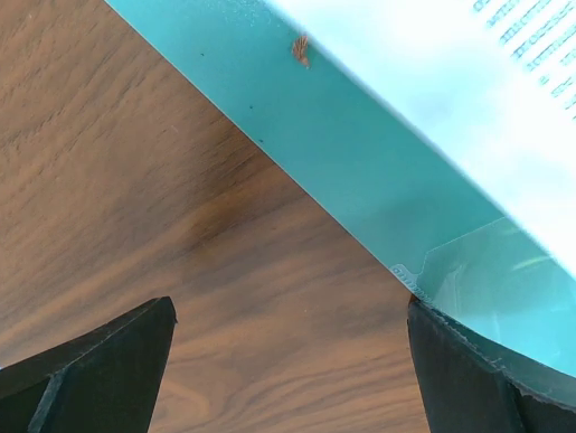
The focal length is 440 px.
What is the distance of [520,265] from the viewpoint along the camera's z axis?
0.409ft

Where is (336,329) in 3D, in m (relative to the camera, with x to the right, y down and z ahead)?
(0.018, 0.043, 0.162)

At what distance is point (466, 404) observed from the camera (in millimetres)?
92

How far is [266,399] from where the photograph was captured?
0.205 metres

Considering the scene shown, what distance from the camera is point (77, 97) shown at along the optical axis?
0.401 feet

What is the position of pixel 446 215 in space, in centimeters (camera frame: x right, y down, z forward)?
(4.5, 0.0, 12.0)

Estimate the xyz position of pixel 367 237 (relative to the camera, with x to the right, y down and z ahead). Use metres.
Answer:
(0.024, 0.007, 0.131)

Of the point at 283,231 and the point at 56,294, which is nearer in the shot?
the point at 283,231

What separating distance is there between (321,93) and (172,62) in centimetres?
3.7

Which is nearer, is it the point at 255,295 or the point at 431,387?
the point at 431,387

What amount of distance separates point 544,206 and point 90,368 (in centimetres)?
11.6

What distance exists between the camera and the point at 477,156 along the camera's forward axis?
10.7 centimetres

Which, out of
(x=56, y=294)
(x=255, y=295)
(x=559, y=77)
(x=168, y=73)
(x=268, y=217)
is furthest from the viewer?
(x=56, y=294)

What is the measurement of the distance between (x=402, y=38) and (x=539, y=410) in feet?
0.250

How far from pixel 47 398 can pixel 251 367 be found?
120 millimetres

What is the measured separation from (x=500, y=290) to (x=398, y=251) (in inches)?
1.39

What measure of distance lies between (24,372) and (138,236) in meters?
0.071

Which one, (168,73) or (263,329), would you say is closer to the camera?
(168,73)

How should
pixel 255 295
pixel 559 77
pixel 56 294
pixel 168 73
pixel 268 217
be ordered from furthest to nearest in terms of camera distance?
1. pixel 56 294
2. pixel 255 295
3. pixel 268 217
4. pixel 168 73
5. pixel 559 77

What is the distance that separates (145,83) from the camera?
0.115m

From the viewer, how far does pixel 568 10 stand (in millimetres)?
84

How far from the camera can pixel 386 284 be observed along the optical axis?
14.2cm

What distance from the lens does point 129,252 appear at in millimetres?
158
